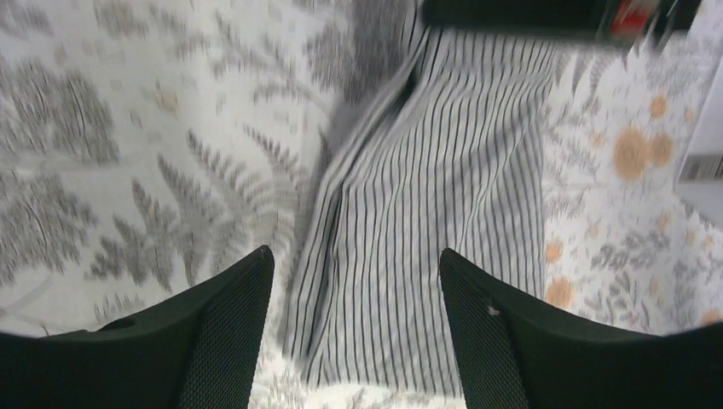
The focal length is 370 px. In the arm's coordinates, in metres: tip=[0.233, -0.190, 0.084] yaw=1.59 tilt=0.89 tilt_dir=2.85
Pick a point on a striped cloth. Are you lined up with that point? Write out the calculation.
Striped cloth: pixel (430, 183)
Where the gripper would land if lowered vertically: (313, 234)
Offset right in the picture ≈ 0.077 m
Offset up in the picture ≈ 0.033 m
Picture right, in the arm's axes = (cos(yaw), sin(yaw)) = (cos(1.59), sin(1.59)) = (-0.019, 1.000)
Picture up, in the arm's axes = (-sin(yaw), cos(yaw)) = (-1.000, -0.019)
Move = offset right × picture right + offset up × picture up = 0.077 × (-0.019, 1.000) + 0.033 × (-1.000, -0.019) = (-0.034, 0.076) m
Target = tip + move = (0.233, -0.190) + (-0.034, 0.076) = (0.199, -0.114) m
Length of the move = √((-0.034)² + 0.076²) = 0.083 m
Lined up (within 0.02 m)? 0.083 ≥ 0.02, so no
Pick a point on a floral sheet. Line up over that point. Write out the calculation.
Floral sheet: pixel (182, 104)
Where the gripper would land if lowered vertically: (313, 234)
Offset right in the picture ≈ -0.072 m
Offset up in the picture ≈ 0.072 m
Picture right, in the arm's axes = (cos(yaw), sin(yaw)) = (cos(1.59), sin(1.59)) = (-0.019, 1.000)
Picture up, in the arm's axes = (-sin(yaw), cos(yaw)) = (-1.000, -0.019)
Move = offset right × picture right + offset up × picture up = -0.072 × (-0.019, 1.000) + 0.072 × (-1.000, -0.019) = (-0.071, -0.073) m
Target = tip + move = (0.233, -0.190) + (-0.071, -0.073) = (0.162, -0.263) m
Length of the move = √((-0.071)² + (-0.073)²) = 0.102 m
Lined up before the move (within 0.02 m)? 0.102 ≥ 0.02, so no
